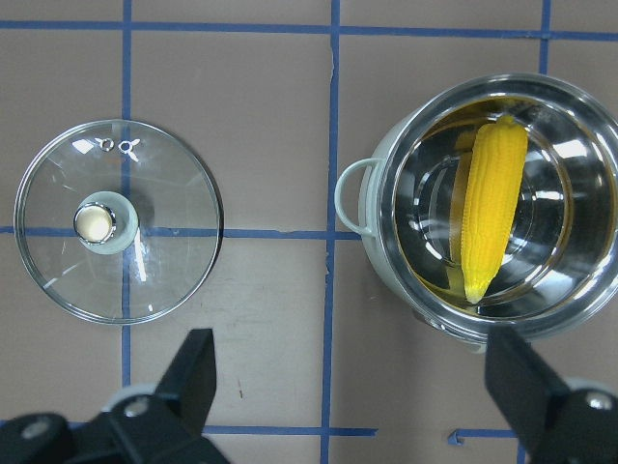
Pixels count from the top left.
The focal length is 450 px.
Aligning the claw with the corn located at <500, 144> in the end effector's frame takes 15.9 cm right and 6.2 cm up.
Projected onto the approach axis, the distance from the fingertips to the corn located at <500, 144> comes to 29.9 cm.
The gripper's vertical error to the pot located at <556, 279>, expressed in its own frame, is 6.7 cm down.
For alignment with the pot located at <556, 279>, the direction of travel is right.
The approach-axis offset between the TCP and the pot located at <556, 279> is 27.8 cm.
